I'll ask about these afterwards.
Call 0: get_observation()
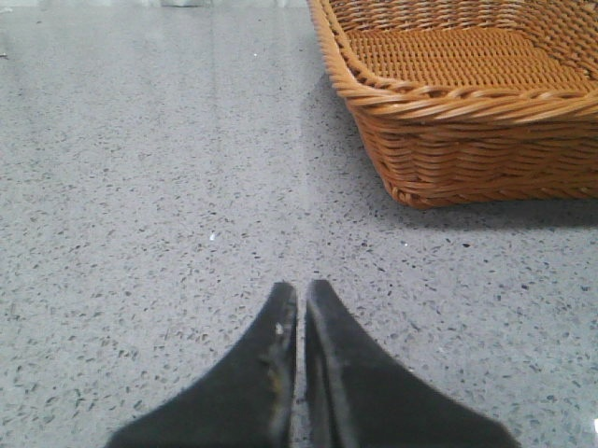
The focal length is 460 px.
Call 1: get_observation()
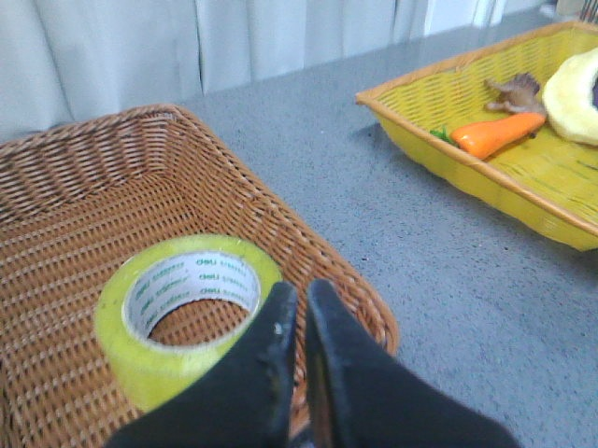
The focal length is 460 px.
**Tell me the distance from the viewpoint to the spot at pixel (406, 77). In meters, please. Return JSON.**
{"answer_m": 0.505}

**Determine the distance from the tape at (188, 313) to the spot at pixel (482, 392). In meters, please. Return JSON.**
{"answer_m": 0.202}

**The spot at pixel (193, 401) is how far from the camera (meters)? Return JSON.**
{"answer_m": 0.061}

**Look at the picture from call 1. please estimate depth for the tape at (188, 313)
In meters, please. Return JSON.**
{"answer_m": 0.325}

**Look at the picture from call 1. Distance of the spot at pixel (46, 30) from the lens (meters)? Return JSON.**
{"answer_m": 0.488}

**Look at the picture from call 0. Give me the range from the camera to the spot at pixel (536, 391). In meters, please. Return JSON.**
{"answer_m": 0.146}

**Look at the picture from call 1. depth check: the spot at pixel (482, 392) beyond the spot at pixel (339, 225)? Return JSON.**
{"answer": false}

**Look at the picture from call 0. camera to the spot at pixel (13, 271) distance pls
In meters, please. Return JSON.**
{"answer_m": 0.192}

